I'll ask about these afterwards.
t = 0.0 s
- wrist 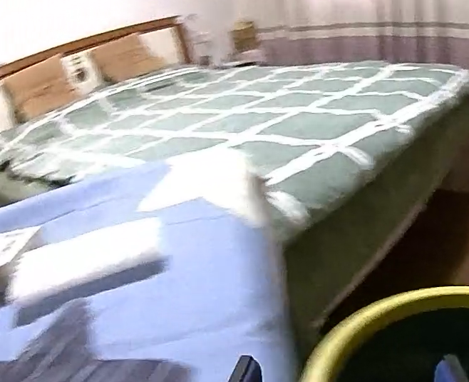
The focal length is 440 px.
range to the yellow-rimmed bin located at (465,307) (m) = 0.32
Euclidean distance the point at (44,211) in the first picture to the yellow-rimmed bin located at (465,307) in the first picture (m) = 0.50
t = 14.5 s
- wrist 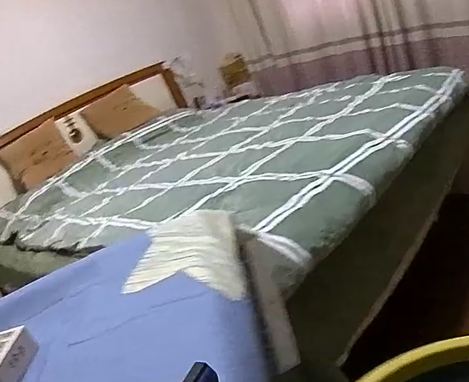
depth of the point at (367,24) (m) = 2.88
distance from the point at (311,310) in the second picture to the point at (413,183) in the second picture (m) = 0.64
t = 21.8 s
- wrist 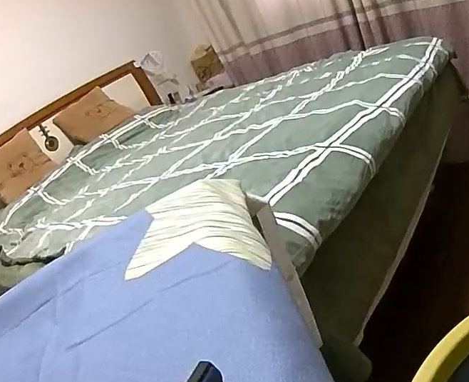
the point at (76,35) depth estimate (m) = 2.91
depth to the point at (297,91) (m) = 1.79
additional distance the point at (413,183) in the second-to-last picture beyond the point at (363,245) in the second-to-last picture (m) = 0.25
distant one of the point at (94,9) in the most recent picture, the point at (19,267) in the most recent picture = point at (94,9) in the most recent picture
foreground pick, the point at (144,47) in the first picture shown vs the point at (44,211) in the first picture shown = point at (44,211) in the first picture shown
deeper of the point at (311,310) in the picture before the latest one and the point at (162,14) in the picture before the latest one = point at (162,14) in the picture before the latest one
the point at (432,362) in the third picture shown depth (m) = 0.22
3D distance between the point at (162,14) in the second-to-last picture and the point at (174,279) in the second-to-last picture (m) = 3.35
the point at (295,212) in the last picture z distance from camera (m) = 0.80
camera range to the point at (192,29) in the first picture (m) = 3.42
